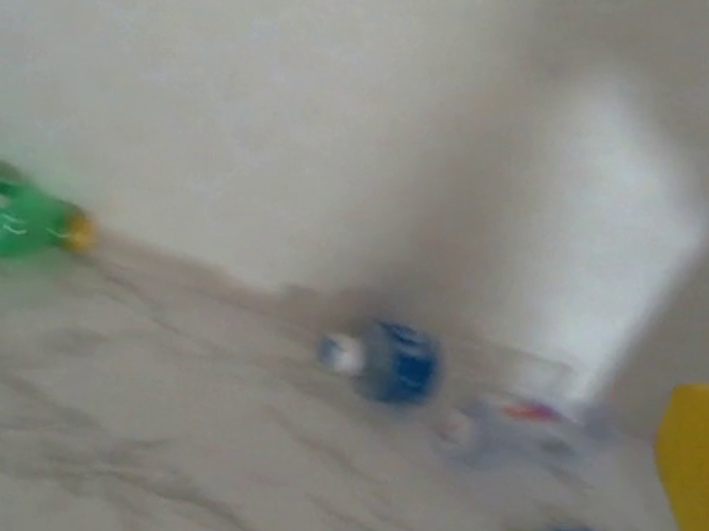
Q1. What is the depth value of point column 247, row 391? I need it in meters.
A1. 0.54 meters

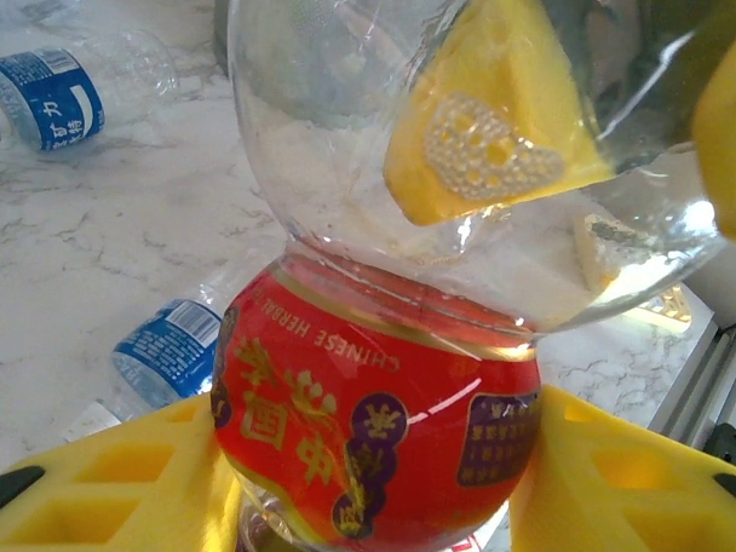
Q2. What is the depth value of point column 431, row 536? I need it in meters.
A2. 0.07 meters

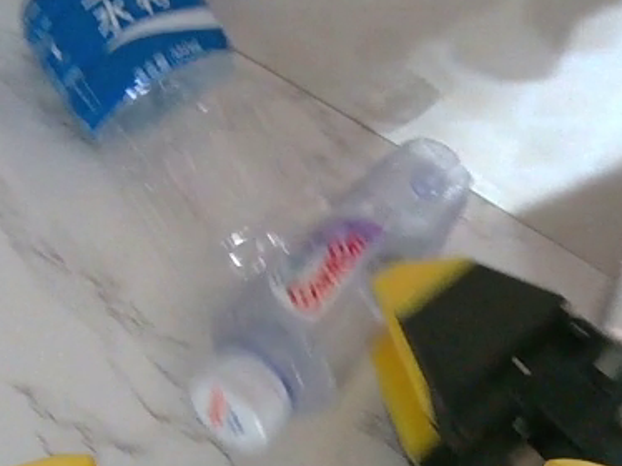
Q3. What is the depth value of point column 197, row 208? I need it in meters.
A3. 0.28 meters

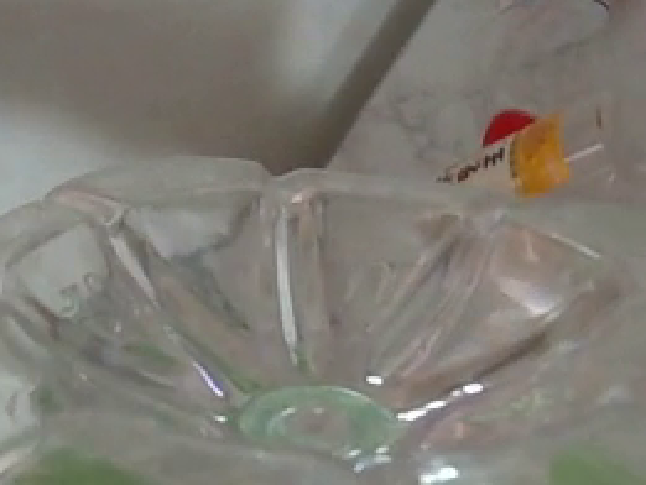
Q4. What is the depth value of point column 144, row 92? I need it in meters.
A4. 0.74 meters

